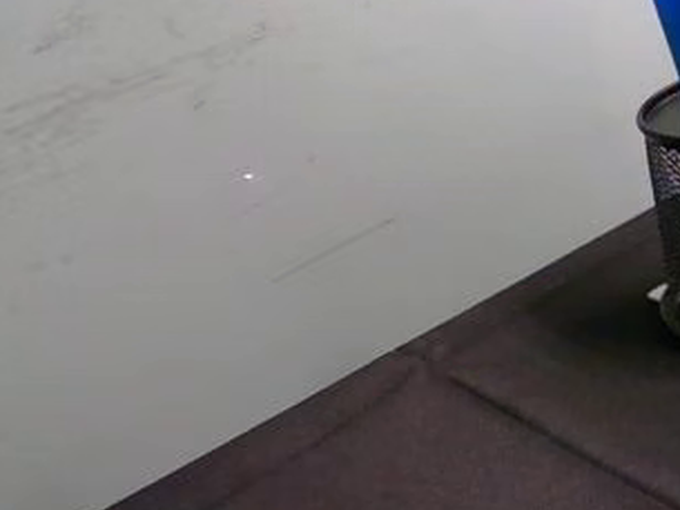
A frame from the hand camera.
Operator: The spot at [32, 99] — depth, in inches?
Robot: about 24.4 in
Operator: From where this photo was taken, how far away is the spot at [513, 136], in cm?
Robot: about 79.6 cm
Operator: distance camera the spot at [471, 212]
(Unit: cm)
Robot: about 79.8 cm
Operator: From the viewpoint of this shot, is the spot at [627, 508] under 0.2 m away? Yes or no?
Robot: no
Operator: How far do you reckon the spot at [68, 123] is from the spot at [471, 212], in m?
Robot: about 0.359 m
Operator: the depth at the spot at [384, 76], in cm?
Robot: about 73.1 cm
